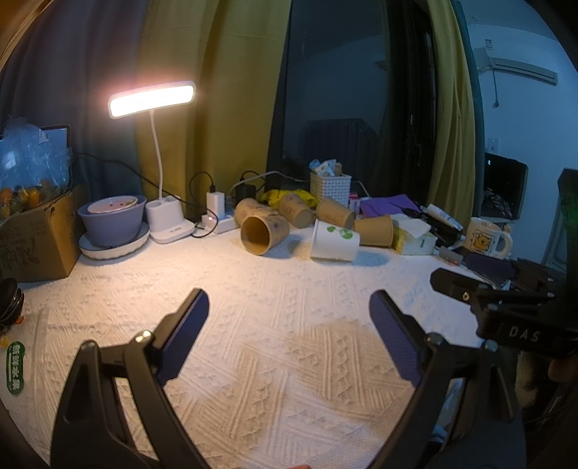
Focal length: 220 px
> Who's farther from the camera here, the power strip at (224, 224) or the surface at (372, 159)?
My answer is the surface at (372, 159).
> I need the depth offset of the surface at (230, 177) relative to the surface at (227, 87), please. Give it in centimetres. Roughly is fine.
12 cm, approximately.
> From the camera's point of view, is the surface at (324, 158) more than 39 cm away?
Yep.
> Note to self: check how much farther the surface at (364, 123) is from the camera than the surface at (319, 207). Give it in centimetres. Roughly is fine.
Looks like 37 cm.
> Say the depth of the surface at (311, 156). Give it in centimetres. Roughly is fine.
About 75 cm.
